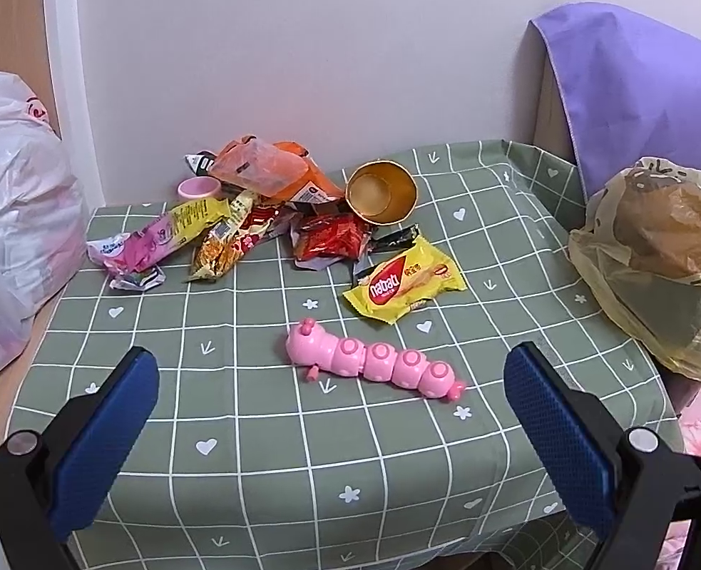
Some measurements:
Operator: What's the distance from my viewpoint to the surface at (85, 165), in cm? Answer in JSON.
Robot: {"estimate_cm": 47.3}
